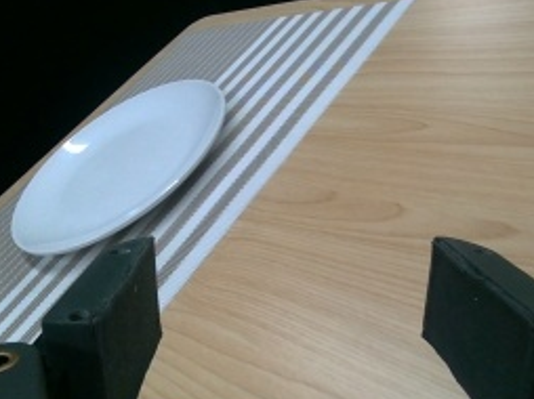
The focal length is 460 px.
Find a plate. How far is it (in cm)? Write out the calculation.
Location: (116, 169)
Endpoints: (16, 240), (221, 93)
Apparent size = √((221 - 16)² + (240 - 93)²) = 252 px
Real size ≈ 19.7 cm
Depth = focal length · real size / apparent size = 460 · 19.7 / 252 = 36.0 cm
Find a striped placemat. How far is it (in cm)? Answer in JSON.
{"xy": [280, 61], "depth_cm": 39.6}
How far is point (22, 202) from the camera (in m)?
0.395
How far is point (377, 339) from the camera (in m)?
0.185
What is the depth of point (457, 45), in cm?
29.7
